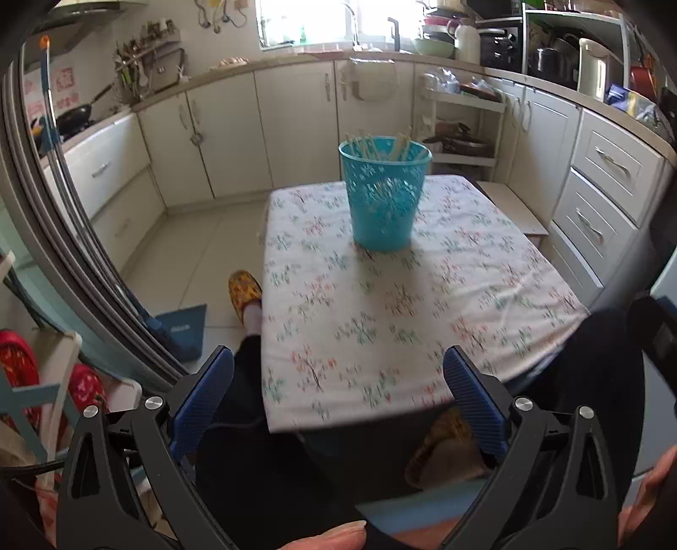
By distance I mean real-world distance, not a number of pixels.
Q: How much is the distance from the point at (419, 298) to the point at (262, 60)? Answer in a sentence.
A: The real-world distance between the point at (419, 298) and the point at (262, 60) is approximately 119.5 cm.
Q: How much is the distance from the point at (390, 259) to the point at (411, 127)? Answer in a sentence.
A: The real-world distance between the point at (390, 259) and the point at (411, 127) is approximately 98.6 cm.
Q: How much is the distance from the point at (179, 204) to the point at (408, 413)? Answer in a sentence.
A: The real-world distance between the point at (179, 204) and the point at (408, 413) is approximately 162.5 cm.
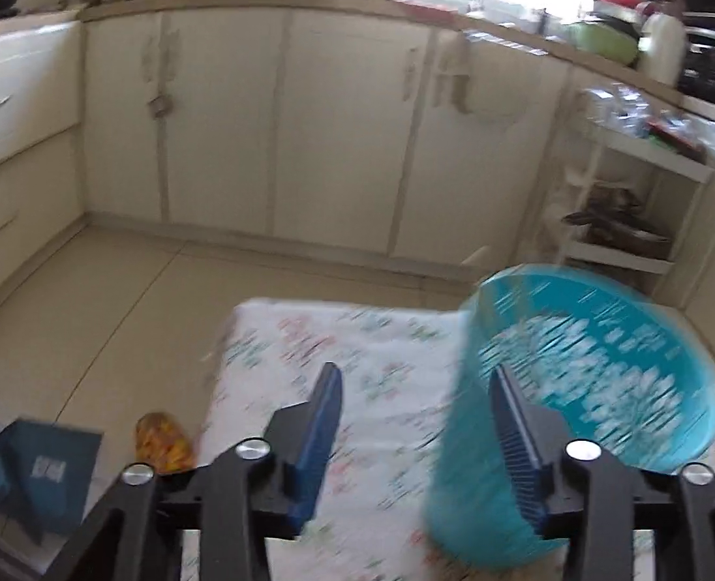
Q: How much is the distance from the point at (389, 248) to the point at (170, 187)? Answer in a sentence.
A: The real-world distance between the point at (389, 248) and the point at (170, 187) is approximately 70.4 cm.
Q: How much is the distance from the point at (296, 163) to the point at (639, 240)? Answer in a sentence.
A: The real-world distance between the point at (296, 163) and the point at (639, 240) is approximately 90.5 cm.
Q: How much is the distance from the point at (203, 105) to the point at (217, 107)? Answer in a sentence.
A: The real-world distance between the point at (203, 105) and the point at (217, 107) is approximately 4.6 cm.
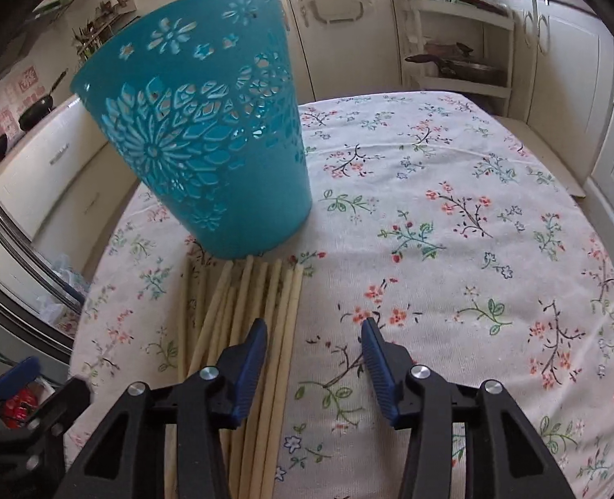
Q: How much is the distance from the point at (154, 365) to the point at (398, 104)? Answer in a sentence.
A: The real-world distance between the point at (154, 365) and the point at (398, 104) is approximately 37.6 cm.
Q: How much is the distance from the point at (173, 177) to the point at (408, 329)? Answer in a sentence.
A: The real-world distance between the point at (173, 177) and the point at (408, 329) is approximately 14.2 cm.
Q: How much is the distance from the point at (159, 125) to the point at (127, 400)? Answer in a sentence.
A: The real-world distance between the point at (159, 125) and the point at (127, 400) is approximately 10.5 cm.
